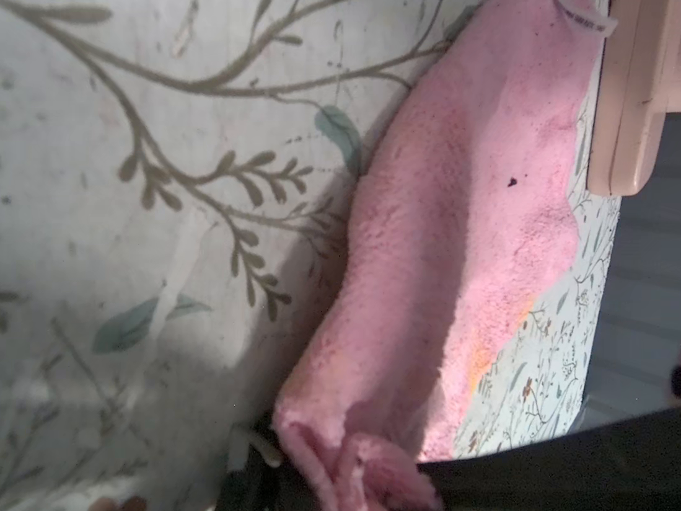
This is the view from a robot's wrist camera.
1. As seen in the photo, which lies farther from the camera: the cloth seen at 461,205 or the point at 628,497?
The cloth seen at 461,205
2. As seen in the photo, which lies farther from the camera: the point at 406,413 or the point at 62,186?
The point at 406,413
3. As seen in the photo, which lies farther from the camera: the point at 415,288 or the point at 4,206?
The point at 415,288
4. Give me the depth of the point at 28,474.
2 inches
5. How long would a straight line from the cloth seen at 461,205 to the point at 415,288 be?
1 inch
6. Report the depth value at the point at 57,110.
2 inches
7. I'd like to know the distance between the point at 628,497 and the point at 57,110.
5 inches
